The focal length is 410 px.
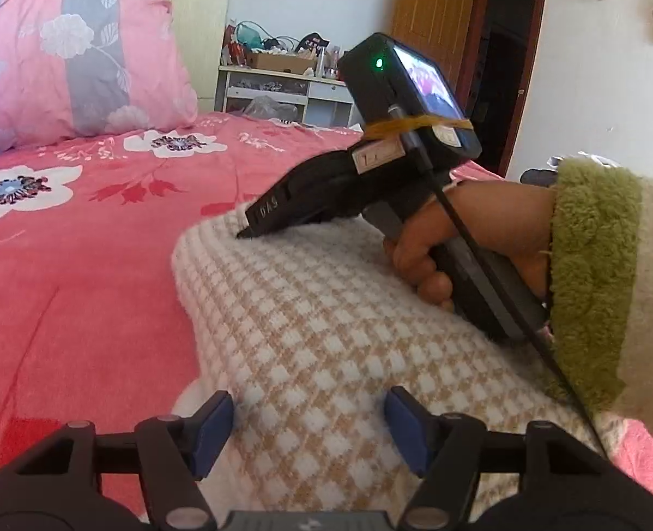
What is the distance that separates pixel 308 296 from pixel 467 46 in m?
3.183

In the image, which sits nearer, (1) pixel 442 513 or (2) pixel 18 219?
(1) pixel 442 513

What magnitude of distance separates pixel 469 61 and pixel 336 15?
106.7cm

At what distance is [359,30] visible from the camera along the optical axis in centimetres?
245.7

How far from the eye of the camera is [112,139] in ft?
2.456

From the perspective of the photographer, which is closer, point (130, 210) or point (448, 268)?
point (448, 268)

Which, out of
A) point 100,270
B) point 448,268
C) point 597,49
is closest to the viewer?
point 448,268

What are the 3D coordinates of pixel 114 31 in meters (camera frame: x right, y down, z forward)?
(-0.443, -0.521, 0.688)

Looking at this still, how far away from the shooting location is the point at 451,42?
2510 millimetres

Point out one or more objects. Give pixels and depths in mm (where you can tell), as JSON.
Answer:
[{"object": "brown door", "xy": [436, 13], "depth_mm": 2300}, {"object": "green cuff", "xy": [594, 281]}, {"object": "bed", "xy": [32, 270], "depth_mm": 292}]

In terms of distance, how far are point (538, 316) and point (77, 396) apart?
24.8cm

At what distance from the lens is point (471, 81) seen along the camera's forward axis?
2.837 meters

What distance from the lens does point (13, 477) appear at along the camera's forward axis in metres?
0.054

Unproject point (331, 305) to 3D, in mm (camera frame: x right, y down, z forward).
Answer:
(2, 17, 171)

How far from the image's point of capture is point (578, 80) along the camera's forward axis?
166.2 centimetres

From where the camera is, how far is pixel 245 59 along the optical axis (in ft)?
7.056

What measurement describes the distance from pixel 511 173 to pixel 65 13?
2.305 metres

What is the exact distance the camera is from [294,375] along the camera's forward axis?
0.145 metres
